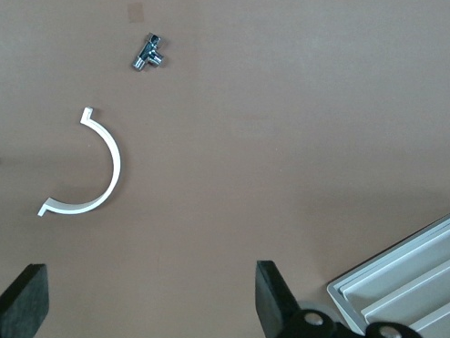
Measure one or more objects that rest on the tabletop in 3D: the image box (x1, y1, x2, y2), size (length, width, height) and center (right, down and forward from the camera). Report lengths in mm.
- white curved plastic part: [38, 107, 121, 217], [192, 95, 16], [-219, 7, 553] mm

